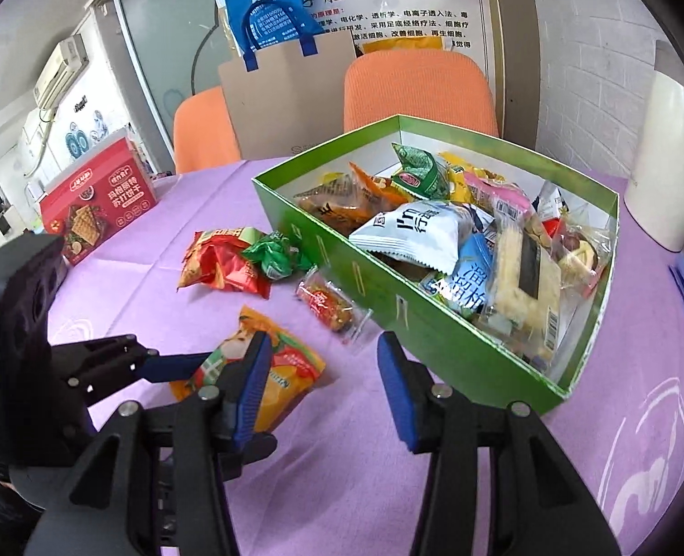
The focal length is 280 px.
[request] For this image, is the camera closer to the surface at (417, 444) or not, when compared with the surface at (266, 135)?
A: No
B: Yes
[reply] B
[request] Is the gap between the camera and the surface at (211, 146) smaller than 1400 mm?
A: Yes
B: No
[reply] A
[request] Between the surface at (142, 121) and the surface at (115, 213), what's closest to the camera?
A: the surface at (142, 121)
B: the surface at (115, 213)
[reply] B
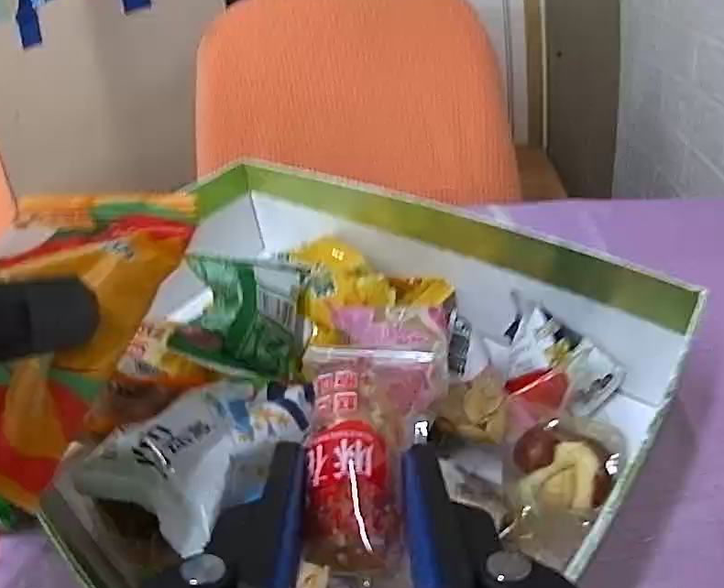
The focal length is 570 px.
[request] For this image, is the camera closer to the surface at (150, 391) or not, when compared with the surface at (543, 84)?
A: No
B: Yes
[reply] B
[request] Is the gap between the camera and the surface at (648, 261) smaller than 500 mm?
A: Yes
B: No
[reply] A
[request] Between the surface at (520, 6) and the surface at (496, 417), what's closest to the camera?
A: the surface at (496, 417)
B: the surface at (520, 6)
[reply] A
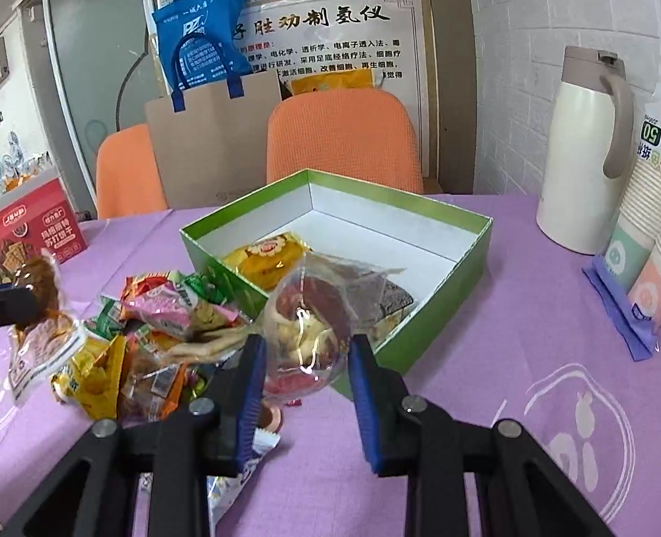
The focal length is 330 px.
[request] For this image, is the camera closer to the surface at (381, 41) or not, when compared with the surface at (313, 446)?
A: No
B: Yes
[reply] A
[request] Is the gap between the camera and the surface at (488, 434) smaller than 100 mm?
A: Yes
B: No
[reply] A
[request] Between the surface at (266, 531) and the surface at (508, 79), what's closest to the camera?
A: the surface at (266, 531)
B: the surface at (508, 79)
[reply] A
